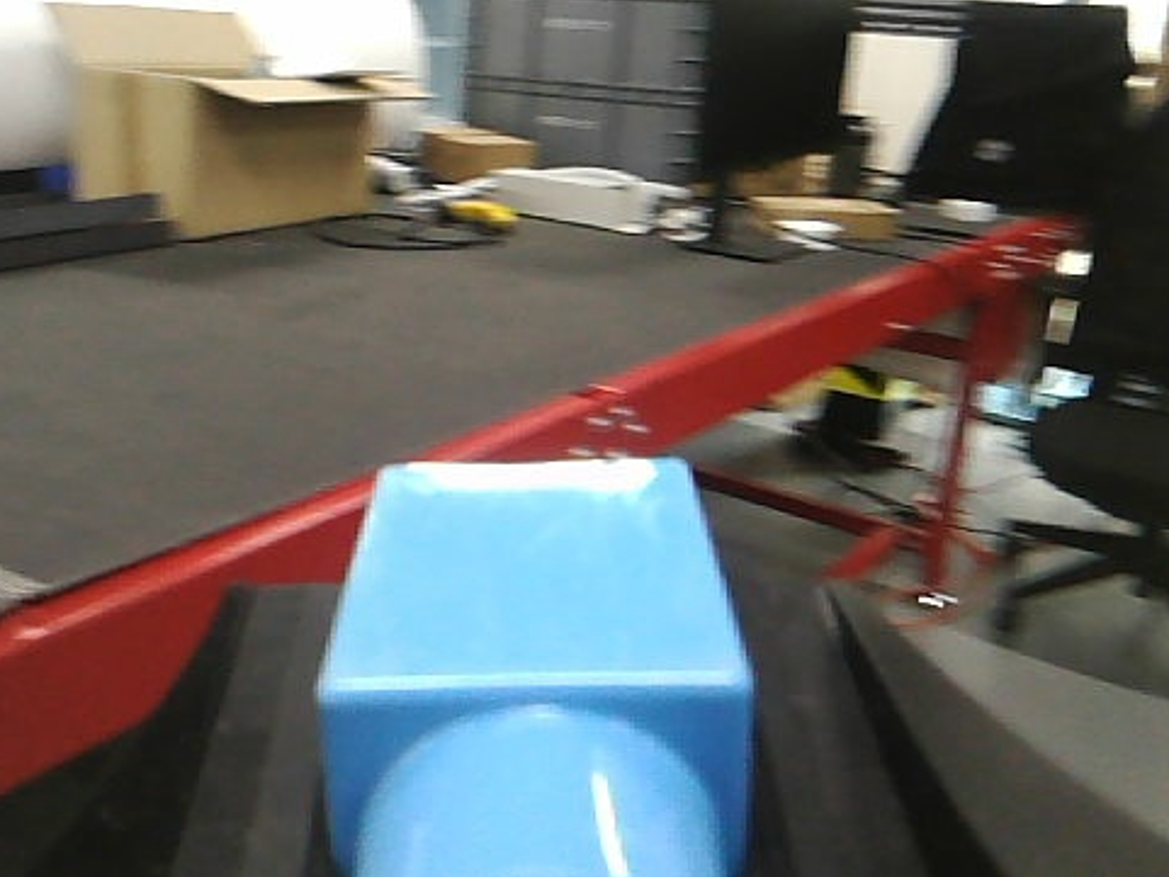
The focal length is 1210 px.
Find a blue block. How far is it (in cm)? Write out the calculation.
Pixel: (538, 676)
Opposite edges: (322, 714), (749, 711)
Size in the image = sqrt((749 - 322)^2 + (714 - 711)^2) = 427 px
Actual size: about 3.1 cm
Distance from the camera = focal length * actual size / size in the image = 1210 * 3.1 / 427 = 8.8 cm
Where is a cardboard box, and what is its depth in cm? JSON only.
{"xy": [241, 151], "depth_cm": 187.5}
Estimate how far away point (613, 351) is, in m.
1.375
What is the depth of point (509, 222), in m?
2.033
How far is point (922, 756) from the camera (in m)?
0.089
